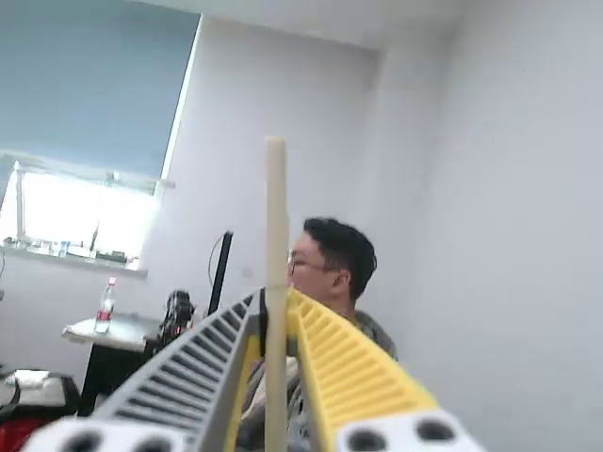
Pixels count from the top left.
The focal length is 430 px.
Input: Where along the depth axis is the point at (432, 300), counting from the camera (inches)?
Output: 67.7
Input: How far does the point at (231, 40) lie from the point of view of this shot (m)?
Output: 2.253
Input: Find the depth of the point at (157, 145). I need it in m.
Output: 2.163
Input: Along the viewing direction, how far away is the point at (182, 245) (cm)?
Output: 214.4
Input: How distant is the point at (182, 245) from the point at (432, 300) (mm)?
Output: 1207
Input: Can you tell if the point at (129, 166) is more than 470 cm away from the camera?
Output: No
